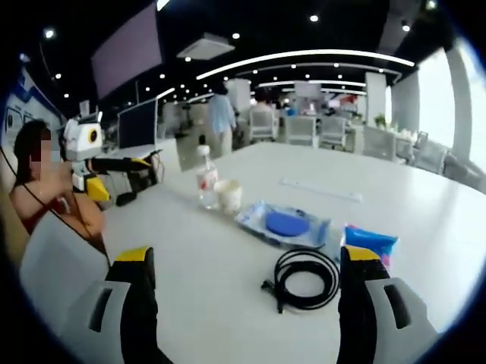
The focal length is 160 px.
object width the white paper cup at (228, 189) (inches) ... 2.2
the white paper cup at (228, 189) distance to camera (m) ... 0.402
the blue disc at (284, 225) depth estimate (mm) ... 345
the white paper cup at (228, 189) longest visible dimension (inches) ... 3.4
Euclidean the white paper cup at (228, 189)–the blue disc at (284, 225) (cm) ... 16.0
